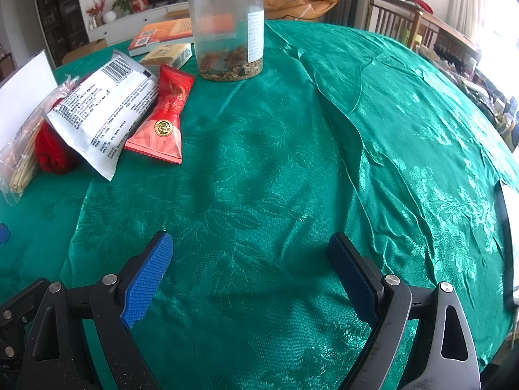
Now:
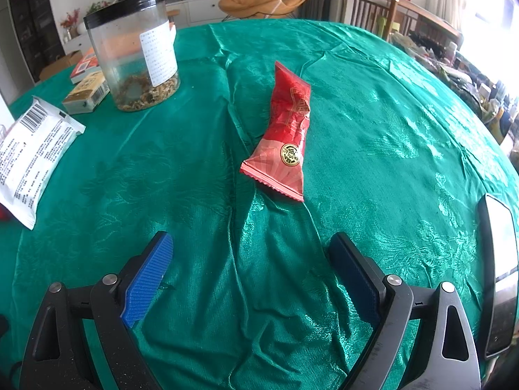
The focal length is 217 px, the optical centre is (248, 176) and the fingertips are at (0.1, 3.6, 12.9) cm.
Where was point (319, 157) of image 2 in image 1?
[390, 134]
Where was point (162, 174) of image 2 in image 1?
[277, 131]
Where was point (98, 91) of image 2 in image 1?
[177, 60]
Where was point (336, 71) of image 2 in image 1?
[385, 75]
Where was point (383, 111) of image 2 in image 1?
[424, 110]
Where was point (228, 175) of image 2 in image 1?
[334, 138]
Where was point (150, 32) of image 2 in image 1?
[255, 13]
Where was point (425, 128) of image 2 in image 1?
[454, 126]
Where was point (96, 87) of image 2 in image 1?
[175, 56]
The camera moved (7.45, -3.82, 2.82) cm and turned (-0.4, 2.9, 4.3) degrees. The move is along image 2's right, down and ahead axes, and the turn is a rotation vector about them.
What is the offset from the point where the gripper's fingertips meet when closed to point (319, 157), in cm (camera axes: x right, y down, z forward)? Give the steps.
In image 1: (390, 134)
Lens distortion: too large to triangulate
Depth ≈ 15.4 cm
Right of the camera ≈ 5.2 cm
Down from the camera ≈ -1.4 cm
Offset = (right, down, depth) − fingertips = (5.2, -1.4, 15.4) − (0.1, 3.6, 12.9) = (5.1, -5.0, 2.5) cm
Between the fingers? no
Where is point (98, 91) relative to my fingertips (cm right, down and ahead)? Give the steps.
In image 1: (177, 60)
Lens distortion: too large to triangulate
Depth ≈ 21.3 cm
Right of the camera ≈ -19.4 cm
Down from the camera ≈ -10.9 cm
Offset = (right, down, depth) − fingertips = (-19.4, -10.9, 21.3) − (0.1, 3.6, 12.9) = (-19.5, -14.5, 8.4) cm
Between the fingers? no
